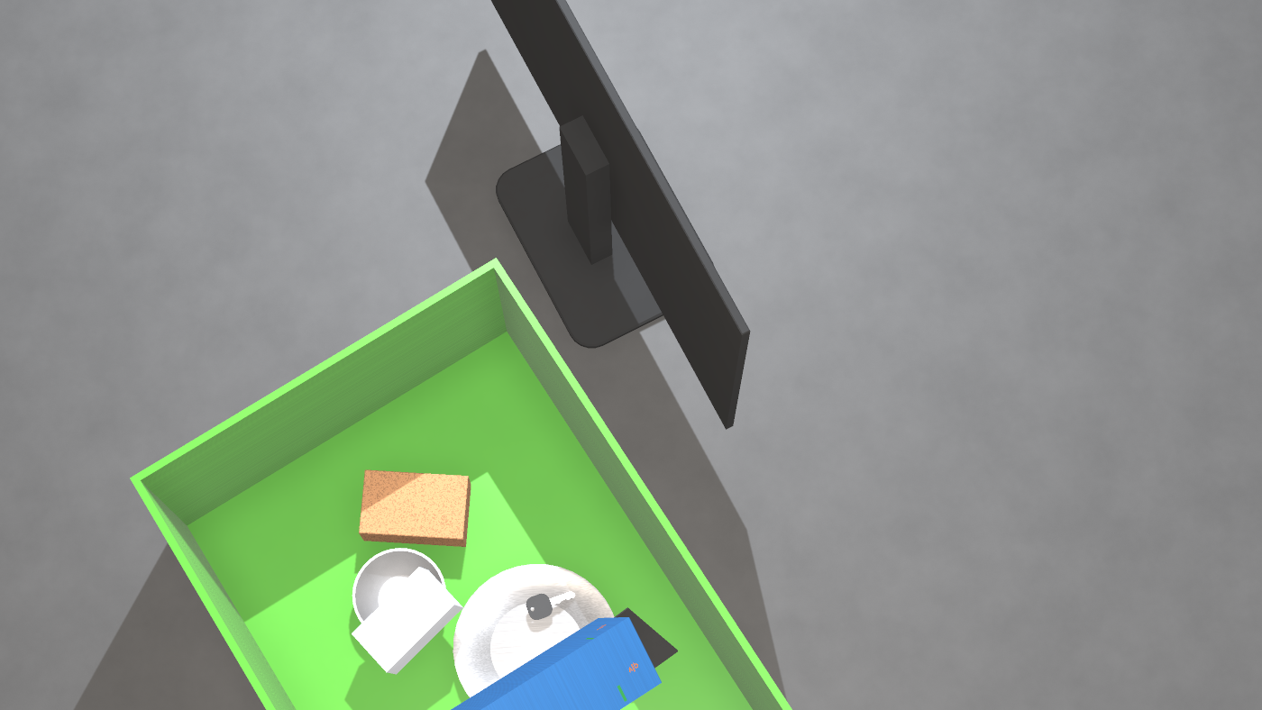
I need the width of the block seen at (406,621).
0.06 m
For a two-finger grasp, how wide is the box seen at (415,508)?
0.07 m
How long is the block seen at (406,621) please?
0.10 m
